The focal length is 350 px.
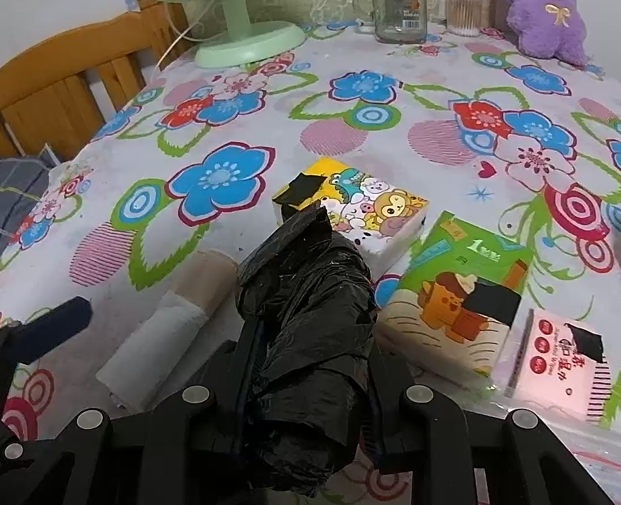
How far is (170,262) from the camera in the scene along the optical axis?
8.00 inches

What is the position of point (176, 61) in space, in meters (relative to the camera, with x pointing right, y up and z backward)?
(-0.222, 0.314, -0.489)

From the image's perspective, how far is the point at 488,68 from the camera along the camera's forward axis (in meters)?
0.333

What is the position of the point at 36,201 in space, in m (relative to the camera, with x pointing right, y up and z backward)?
(-0.633, 0.111, -0.624)

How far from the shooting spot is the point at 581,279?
0.503ft

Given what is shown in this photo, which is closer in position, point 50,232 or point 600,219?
point 600,219

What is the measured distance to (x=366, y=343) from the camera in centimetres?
8.8

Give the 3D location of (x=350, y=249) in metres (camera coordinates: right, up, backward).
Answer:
(0.013, 0.001, -0.112)

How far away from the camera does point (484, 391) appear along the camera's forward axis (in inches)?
5.13

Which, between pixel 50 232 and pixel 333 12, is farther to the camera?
pixel 333 12

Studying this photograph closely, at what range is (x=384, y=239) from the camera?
0.162m

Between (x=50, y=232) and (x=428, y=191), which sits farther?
(x=50, y=232)

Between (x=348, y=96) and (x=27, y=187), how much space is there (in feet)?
2.594

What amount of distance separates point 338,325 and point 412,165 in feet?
0.574

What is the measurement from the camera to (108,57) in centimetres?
54.9

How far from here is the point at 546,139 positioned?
23.5 centimetres

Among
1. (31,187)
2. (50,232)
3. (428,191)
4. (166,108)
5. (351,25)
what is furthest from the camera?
(31,187)

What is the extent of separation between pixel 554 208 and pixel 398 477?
0.610ft

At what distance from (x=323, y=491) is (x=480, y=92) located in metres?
0.348

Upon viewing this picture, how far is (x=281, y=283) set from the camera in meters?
0.117

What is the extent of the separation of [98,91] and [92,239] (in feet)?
2.067

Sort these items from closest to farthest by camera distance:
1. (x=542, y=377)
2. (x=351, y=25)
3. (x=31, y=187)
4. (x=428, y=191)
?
(x=542, y=377) → (x=428, y=191) → (x=351, y=25) → (x=31, y=187)
